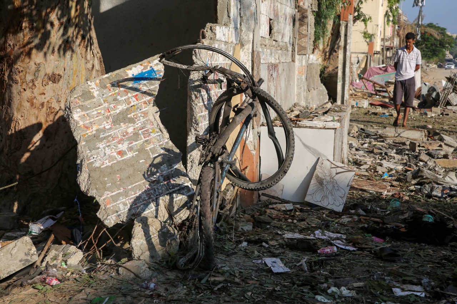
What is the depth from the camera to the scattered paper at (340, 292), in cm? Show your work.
Opposite edges: (327, 291), (355, 291)
Real size across the line of sight ≈ 22.3 cm
Size in the image = 355 - 327 = 28 px
Focal length ≈ 360 px
Distance = focal length · real size / size in the image = 360 · 22.3 / 28 = 286.7 cm
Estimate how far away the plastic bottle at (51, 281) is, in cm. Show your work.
Opposite edges: (44, 282), (60, 282)
Real size across the line of sight ≈ 13.2 cm
Size in the image = 60 - 44 = 16 px
Distance = focal length · real size / size in the image = 360 · 13.2 / 16 = 297.0 cm
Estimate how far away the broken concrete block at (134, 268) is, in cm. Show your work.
Opposite edges: (118, 272), (151, 271)
Real size across the line of sight ≈ 28.5 cm
Size in the image = √((151 - 118)² + (272 - 271)²) = 33 px
Distance = focal length · real size / size in the image = 360 · 28.5 / 33 = 310.9 cm
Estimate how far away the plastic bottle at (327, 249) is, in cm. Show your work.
Opposite edges: (317, 251), (336, 249)
Real size across the line of sight ≈ 19.5 cm
Size in the image = √((336 - 317)² + (251 - 249)²) = 19 px
Distance = focal length · real size / size in the image = 360 · 19.5 / 19 = 369.5 cm
